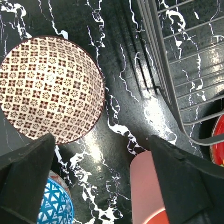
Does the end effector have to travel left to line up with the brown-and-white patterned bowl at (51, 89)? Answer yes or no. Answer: Yes
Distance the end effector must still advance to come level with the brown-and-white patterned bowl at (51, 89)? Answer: About 98 mm
